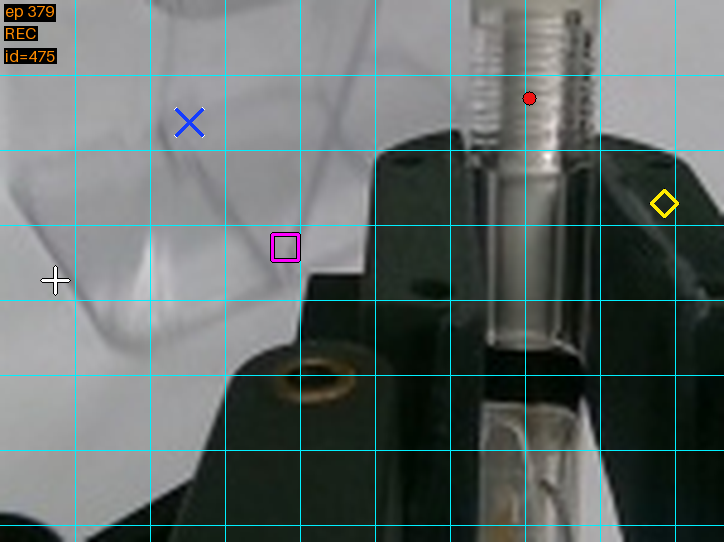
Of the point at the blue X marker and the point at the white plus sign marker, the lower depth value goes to the point at the blue X marker.
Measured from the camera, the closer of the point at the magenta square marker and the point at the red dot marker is the point at the red dot marker.
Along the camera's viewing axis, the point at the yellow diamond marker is 10 cm out.
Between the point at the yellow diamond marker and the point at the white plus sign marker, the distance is 18 cm.
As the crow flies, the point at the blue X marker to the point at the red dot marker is 9 cm.
